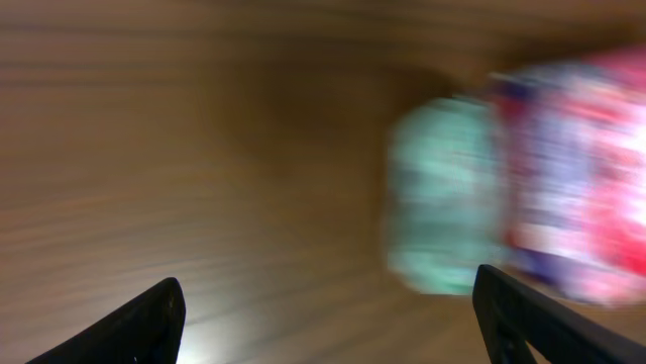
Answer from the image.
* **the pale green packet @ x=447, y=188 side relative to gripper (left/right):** right
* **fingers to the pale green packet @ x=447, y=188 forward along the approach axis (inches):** 3.3
